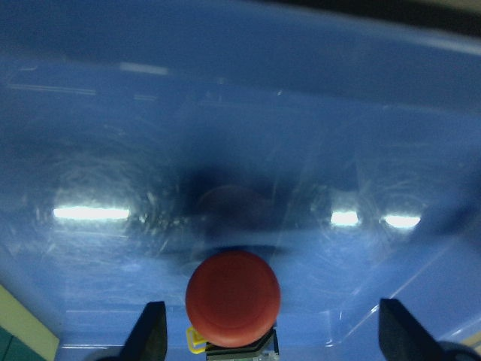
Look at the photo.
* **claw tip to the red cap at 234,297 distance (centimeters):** 3.2
